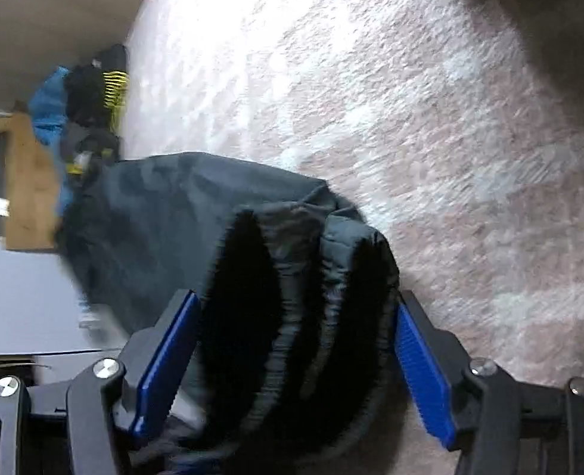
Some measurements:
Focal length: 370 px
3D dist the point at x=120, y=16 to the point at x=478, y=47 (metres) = 0.665
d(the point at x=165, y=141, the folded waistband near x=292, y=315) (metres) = 0.286
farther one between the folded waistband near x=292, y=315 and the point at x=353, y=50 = point at x=353, y=50
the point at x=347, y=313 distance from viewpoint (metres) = 0.112
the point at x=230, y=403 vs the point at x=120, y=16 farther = point at x=120, y=16
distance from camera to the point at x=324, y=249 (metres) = 0.112
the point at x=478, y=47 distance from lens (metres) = 0.087
